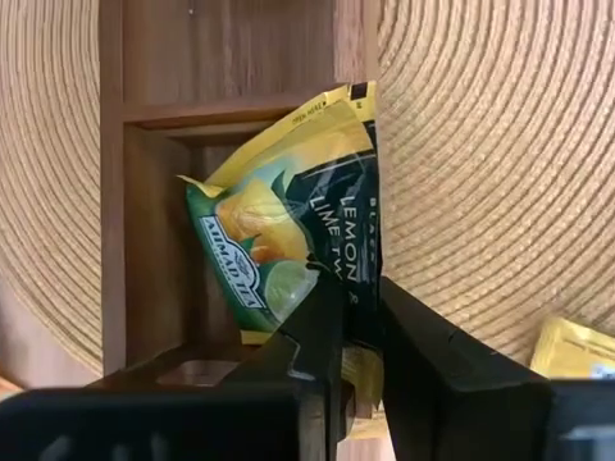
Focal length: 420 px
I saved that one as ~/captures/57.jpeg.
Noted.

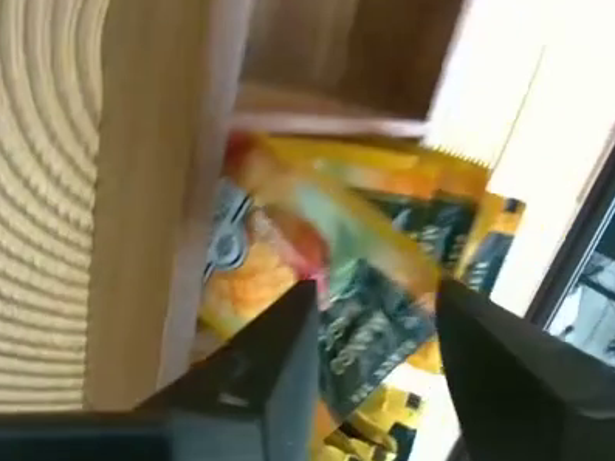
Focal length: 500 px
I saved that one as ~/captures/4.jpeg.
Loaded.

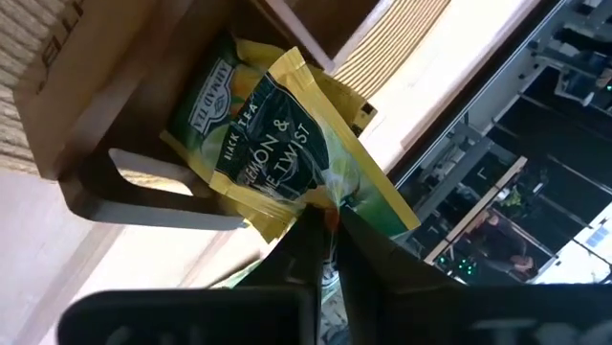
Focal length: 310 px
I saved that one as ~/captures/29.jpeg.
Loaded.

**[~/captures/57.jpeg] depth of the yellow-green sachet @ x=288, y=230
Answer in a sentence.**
The yellow-green sachet @ x=288, y=230 sits about 108 millimetres away.

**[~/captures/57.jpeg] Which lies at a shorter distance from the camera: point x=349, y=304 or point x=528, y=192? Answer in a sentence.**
That would be point x=349, y=304.

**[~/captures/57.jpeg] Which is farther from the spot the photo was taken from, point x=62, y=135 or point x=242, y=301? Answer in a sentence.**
Point x=62, y=135 lies farther out.

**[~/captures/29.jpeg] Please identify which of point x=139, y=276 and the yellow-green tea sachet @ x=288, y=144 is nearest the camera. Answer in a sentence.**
The yellow-green tea sachet @ x=288, y=144 is in front.

